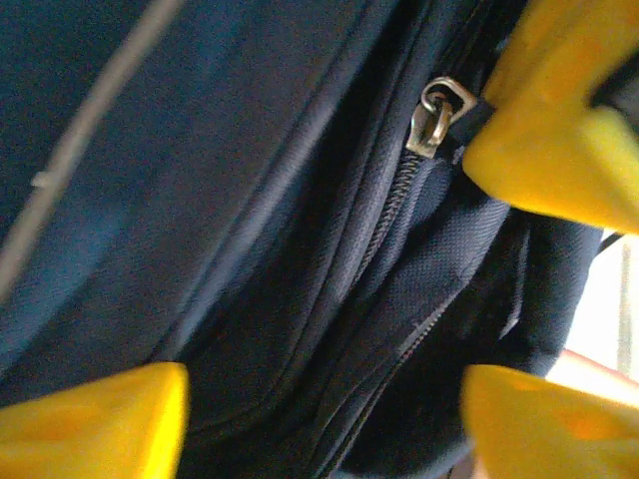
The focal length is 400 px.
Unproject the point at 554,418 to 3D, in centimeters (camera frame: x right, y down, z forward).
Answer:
(4.2, 3.2, 7.0)

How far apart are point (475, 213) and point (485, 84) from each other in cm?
3.2

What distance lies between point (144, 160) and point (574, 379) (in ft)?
0.627

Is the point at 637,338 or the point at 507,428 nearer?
the point at 507,428

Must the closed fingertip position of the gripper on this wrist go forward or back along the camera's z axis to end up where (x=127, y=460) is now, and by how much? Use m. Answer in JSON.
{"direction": "back", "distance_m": 0.027}

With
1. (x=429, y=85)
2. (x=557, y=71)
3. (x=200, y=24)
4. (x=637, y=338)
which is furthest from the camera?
(x=637, y=338)

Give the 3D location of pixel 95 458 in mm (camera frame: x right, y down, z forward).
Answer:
(-33, 32, 58)

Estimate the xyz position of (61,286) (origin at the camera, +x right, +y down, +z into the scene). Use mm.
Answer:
(-70, 12, 107)

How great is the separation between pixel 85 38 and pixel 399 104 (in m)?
0.096

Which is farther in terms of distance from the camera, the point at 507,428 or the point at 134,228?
the point at 134,228

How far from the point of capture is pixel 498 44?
95mm

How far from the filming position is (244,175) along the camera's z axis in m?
0.098

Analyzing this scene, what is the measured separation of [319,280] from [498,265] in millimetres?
59

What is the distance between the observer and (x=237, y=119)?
4.03 inches

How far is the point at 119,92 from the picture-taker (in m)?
0.110

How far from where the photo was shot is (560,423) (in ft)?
0.231

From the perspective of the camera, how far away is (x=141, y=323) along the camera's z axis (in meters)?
0.102

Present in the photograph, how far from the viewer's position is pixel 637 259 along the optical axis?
0.615 ft

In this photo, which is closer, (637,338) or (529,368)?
(529,368)

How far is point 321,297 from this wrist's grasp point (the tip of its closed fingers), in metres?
0.021

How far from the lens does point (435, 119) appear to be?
0.297ft

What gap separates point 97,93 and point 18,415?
3.34 inches

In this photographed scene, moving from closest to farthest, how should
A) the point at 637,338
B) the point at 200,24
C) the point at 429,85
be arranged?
the point at 429,85
the point at 200,24
the point at 637,338

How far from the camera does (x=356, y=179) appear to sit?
0.095m

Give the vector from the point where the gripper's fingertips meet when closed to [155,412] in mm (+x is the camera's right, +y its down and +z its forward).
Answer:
(-33, -1, -17)

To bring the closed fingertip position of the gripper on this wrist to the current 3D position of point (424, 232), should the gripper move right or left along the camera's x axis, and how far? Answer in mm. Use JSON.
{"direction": "right", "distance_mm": 28}

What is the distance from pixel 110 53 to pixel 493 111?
107mm
